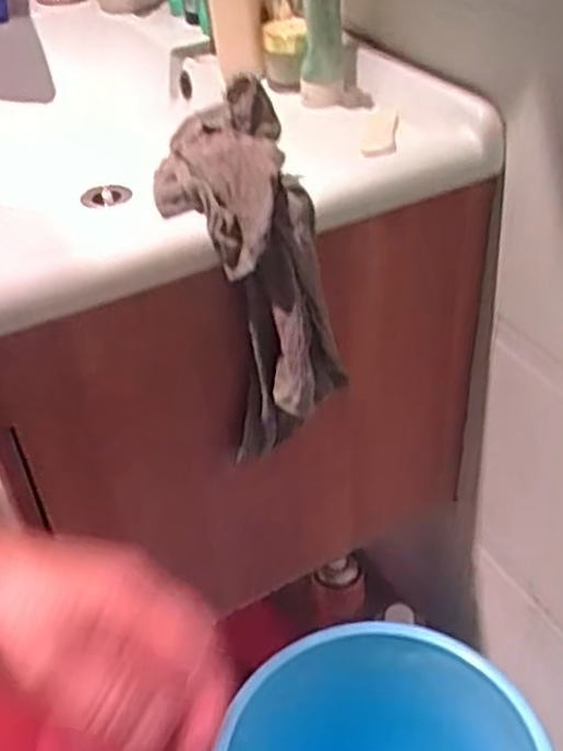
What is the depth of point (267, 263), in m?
0.61
